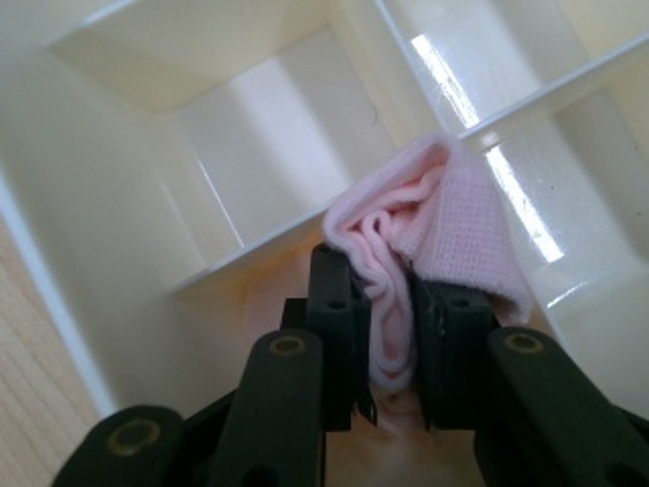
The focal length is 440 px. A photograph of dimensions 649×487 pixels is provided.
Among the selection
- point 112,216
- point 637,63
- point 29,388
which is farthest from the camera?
point 29,388

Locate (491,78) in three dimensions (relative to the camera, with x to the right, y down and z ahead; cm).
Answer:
(5.0, -4.9, 12.9)

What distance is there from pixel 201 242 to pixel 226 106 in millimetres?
43

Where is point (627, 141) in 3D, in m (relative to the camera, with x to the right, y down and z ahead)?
(0.089, -0.030, 0.125)

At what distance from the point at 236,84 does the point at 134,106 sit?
0.030 m

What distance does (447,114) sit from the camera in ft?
0.426

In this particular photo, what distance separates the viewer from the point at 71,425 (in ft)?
0.460

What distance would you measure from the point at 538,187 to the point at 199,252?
0.099 metres

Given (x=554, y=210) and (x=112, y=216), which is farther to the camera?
(x=554, y=210)

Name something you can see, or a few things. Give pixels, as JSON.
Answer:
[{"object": "bunched pink cloth", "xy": [433, 216]}]

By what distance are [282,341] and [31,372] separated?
0.115 meters

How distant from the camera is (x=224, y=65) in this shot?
12.7 centimetres

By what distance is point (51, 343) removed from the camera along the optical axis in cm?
14.2

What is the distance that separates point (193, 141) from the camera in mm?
136

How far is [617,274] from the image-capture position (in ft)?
0.410

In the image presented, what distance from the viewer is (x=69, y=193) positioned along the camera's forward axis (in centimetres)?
7.5

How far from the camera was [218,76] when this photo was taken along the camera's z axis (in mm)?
131

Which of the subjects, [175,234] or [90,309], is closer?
[90,309]
